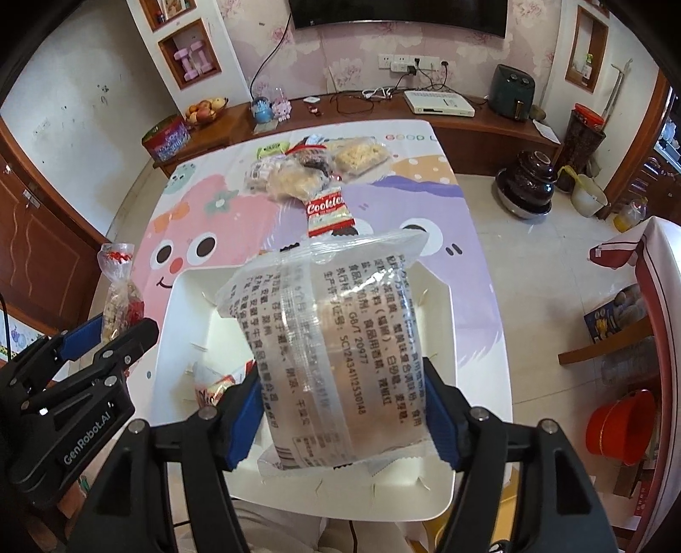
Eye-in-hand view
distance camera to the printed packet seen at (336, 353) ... 95 mm
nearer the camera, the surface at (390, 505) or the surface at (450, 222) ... the surface at (390, 505)
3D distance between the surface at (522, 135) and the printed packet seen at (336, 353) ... 1477 mm
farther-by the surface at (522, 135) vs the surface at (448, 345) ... 689 mm
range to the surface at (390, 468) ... 238 mm
